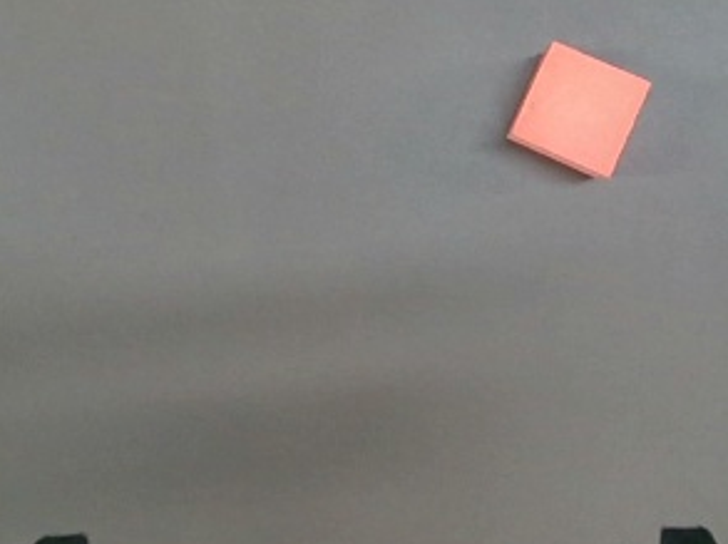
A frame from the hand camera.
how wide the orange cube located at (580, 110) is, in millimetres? Something like 65 mm.
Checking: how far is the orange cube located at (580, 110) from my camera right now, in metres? It's 0.550 m away.
